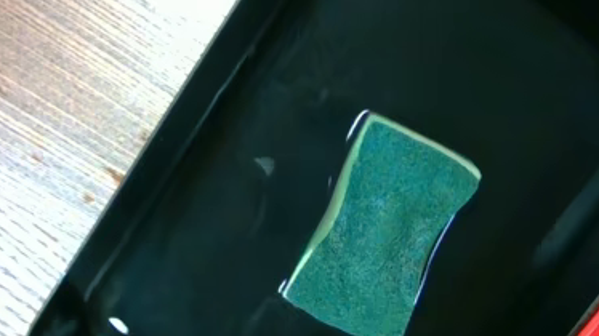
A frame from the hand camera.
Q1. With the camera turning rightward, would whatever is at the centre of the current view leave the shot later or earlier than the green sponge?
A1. earlier

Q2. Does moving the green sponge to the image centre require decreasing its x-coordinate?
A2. yes

